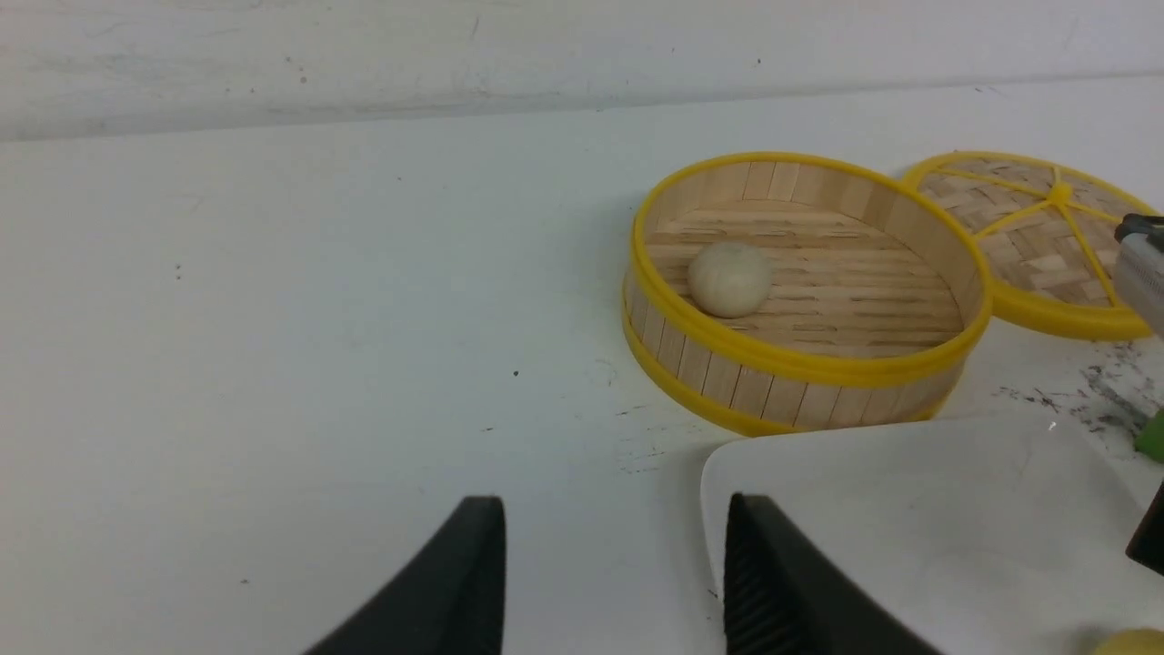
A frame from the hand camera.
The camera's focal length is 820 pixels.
**Distance, the plate at column 909, row 492 to the basket at column 783, row 390, in inches? A rough figure will do.**
4 inches

**What does the basket measure across, in inches? A rough figure will do.**
9 inches

**what is distance of the basket to the camera
(Unit: inches) A rough figure will do.**
18 inches

**From the camera, how far is the plate, in inches? A rough figure will do.**
18 inches

